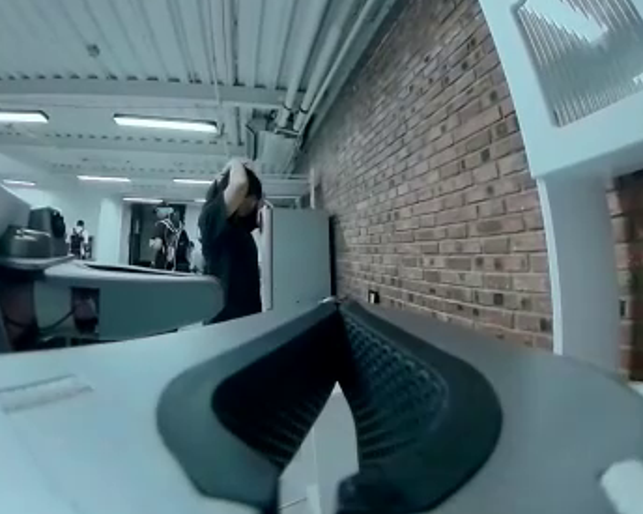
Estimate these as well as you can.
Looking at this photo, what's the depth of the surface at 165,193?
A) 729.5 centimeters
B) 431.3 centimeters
B
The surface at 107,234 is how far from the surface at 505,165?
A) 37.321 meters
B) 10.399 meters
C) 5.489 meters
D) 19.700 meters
C
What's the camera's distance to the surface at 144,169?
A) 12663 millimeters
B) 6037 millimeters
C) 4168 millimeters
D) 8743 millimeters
C
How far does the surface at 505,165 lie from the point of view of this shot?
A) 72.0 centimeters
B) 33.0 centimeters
A
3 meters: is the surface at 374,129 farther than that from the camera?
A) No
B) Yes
A
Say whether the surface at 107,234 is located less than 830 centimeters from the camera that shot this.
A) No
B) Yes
B
